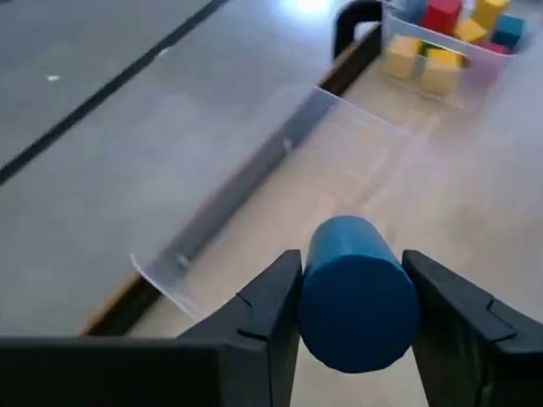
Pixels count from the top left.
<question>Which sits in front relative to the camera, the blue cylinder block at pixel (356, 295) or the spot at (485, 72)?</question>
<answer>The blue cylinder block at pixel (356, 295)</answer>
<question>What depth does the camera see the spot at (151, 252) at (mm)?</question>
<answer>296 mm</answer>
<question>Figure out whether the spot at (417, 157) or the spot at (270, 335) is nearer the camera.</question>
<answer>The spot at (270, 335)</answer>
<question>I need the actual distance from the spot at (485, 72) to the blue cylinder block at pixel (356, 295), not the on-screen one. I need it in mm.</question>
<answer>354 mm</answer>
